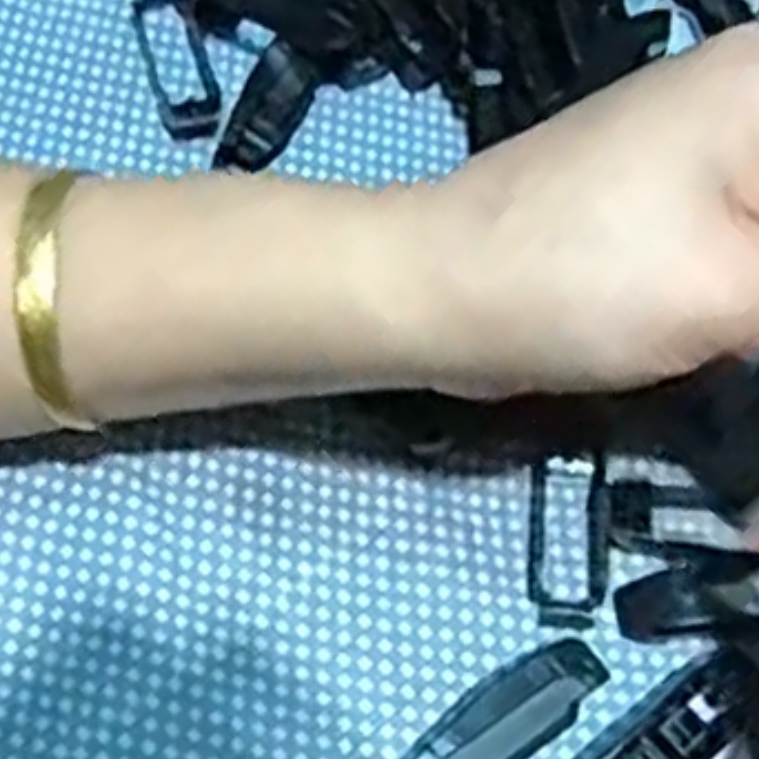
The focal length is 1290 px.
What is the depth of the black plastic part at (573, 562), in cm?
32.4
